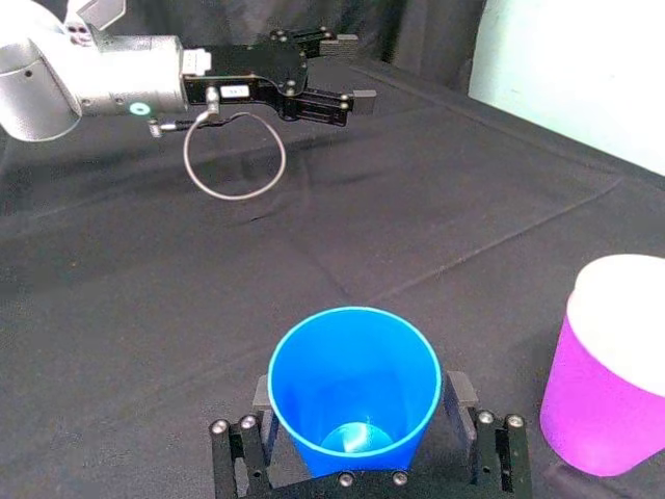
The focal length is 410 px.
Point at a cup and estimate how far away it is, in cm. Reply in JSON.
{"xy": [354, 373], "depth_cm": 18.6}
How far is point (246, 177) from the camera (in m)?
0.44
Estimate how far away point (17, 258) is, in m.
0.35
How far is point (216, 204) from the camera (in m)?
0.40
